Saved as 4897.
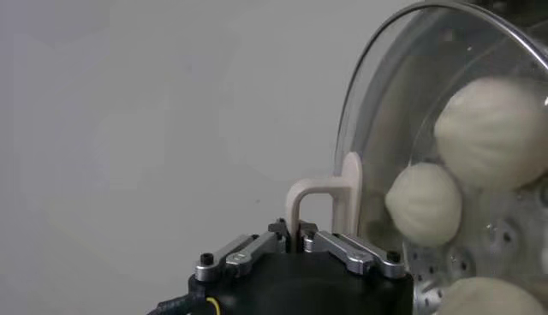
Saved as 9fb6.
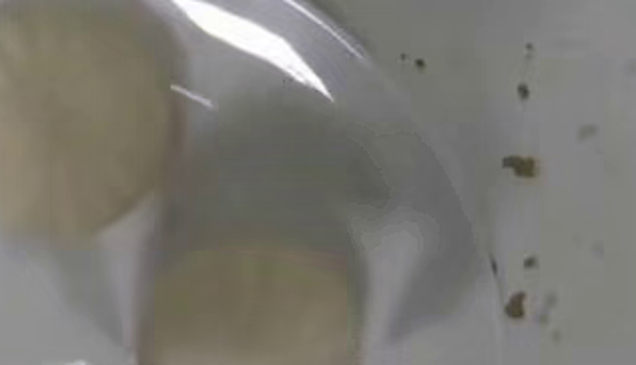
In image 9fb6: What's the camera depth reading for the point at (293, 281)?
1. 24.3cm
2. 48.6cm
1.
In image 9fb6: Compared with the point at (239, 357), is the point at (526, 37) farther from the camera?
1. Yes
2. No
1.
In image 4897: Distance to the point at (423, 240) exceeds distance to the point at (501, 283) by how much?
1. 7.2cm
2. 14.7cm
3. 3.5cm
1.
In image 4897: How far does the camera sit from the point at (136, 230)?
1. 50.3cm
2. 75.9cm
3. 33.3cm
1.
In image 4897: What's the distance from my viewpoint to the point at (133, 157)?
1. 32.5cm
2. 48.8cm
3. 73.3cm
2.
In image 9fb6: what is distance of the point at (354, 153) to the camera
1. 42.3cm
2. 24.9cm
2.
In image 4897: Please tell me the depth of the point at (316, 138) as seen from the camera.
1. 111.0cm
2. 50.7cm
2.
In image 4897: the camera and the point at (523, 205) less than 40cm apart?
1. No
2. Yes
2.
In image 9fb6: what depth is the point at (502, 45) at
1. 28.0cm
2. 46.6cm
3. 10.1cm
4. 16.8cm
1.
